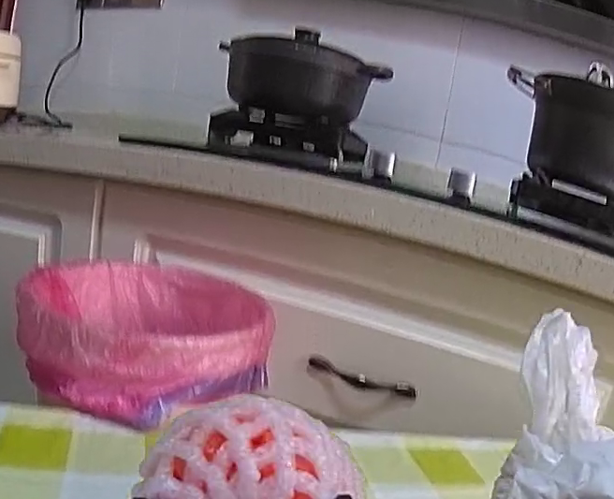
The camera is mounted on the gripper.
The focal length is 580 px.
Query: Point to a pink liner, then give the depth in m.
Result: 143,338, 0.435 m
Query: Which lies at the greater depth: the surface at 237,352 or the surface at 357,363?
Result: surface at 357,363
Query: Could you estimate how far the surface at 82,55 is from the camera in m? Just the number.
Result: 1.344
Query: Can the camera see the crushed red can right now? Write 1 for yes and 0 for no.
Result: 0
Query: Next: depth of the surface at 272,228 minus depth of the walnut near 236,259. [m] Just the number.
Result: Walnut not found.
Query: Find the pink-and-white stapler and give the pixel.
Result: Not in frame.
